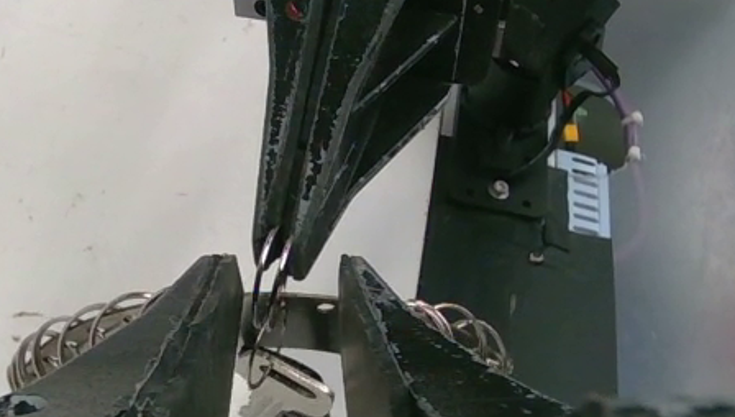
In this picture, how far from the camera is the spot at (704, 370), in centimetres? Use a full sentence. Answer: The spot at (704, 370) has a depth from the camera of 47.1 cm.
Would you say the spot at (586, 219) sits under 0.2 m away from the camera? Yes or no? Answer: No
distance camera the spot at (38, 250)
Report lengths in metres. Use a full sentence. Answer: In camera coordinates, the spot at (38, 250) has a depth of 0.409 m.
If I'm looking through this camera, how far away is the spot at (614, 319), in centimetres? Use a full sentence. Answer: The estimated depth of the spot at (614, 319) from the camera is 47.3 cm.
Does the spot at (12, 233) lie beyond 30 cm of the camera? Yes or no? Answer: Yes
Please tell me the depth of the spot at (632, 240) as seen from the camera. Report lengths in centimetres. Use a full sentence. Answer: Along the camera's viewing axis, the spot at (632, 240) is 51.4 cm out.
